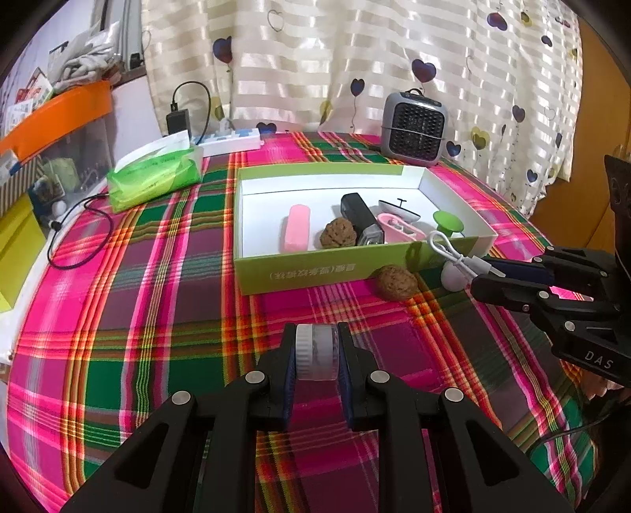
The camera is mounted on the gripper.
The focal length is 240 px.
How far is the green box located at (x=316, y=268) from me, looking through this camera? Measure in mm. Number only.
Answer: 163
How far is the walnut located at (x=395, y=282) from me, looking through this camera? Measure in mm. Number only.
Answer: 158
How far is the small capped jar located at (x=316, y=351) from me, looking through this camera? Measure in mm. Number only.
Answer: 100
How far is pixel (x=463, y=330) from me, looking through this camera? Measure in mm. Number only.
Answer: 156
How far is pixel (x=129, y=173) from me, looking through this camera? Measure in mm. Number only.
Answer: 235
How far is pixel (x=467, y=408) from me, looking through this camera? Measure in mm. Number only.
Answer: 56
